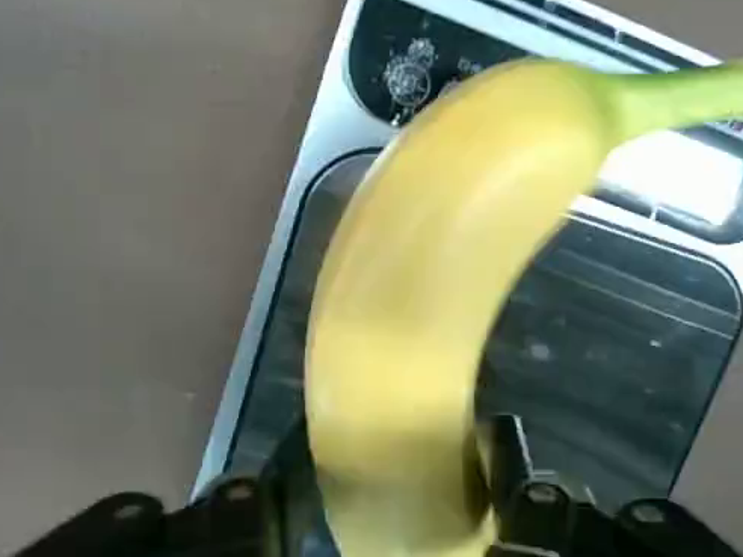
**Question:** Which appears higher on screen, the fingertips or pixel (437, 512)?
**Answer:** the fingertips

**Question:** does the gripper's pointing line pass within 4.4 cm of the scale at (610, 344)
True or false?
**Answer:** false

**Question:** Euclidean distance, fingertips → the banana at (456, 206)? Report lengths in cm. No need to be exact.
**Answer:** roughly 7 cm

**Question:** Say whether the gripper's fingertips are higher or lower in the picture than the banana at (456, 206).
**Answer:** lower

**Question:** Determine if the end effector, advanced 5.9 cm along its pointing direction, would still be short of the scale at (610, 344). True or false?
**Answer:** false

